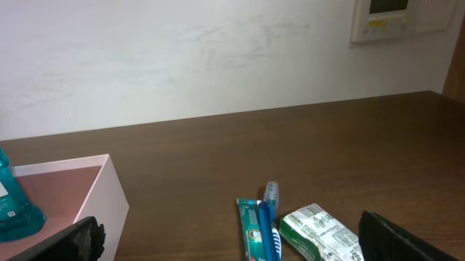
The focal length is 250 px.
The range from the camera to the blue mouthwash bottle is 12.2 inches.
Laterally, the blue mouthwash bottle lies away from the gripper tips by 10.4 inches to the left.
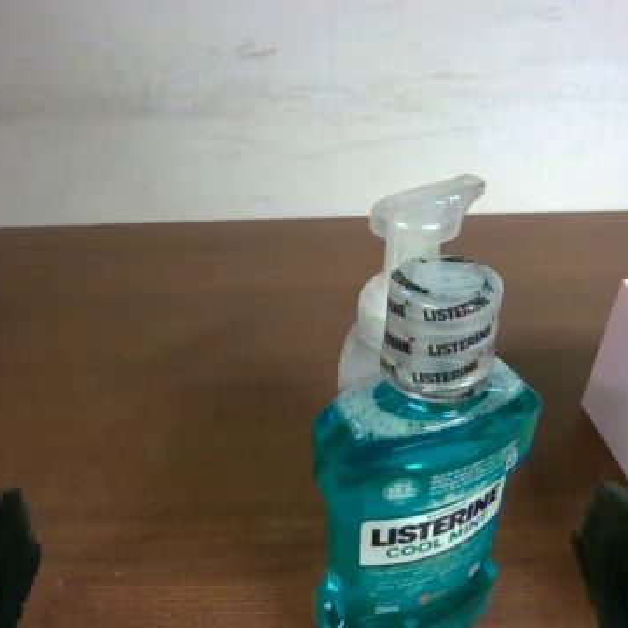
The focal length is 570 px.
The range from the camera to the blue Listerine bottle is 6.5 inches.
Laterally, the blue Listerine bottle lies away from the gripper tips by 1.3 inches to the right.
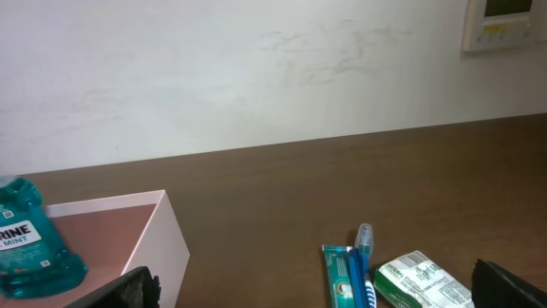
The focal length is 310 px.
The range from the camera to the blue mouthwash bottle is 12.2 inches.
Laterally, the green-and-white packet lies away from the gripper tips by 3.8 inches to the right.
